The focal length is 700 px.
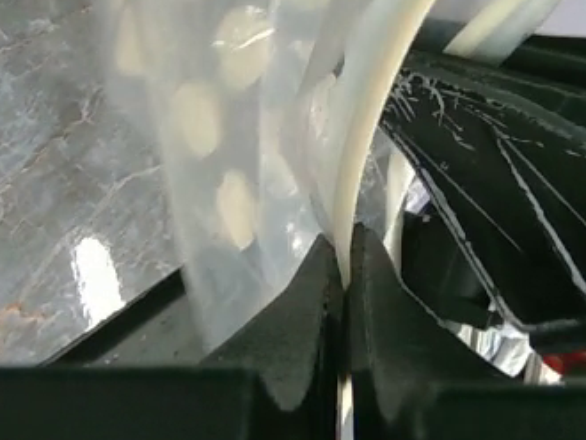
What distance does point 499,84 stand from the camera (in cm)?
13.7

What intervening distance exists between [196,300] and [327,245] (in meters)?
0.328

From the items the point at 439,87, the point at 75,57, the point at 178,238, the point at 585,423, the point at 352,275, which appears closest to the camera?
the point at 585,423

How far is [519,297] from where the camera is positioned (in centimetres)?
15.8

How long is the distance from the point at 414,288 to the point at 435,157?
348 millimetres

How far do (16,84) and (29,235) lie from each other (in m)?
0.072

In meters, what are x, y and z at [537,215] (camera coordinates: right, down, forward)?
(0.052, -0.001, 0.146)

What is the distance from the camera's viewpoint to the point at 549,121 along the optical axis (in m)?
0.129

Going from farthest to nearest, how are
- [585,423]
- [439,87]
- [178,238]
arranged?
1. [178,238]
2. [439,87]
3. [585,423]

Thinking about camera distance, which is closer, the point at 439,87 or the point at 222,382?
the point at 222,382

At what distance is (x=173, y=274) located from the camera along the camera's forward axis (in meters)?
0.432

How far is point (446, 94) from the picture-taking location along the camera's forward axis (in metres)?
0.141

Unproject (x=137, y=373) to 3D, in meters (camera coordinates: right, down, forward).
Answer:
(-0.008, 0.007, 0.035)

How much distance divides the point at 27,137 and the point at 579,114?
0.254 metres

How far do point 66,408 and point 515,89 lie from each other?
0.119 meters

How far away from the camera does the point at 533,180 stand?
0.141m

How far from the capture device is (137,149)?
0.370 meters

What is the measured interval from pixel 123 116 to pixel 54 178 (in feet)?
0.153

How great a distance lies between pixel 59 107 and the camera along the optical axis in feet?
1.060

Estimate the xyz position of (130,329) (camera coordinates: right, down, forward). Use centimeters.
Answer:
(-9.2, 6.2, 41.4)

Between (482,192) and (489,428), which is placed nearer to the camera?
(489,428)

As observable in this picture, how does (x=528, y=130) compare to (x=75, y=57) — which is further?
(x=75, y=57)

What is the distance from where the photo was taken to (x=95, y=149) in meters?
0.348
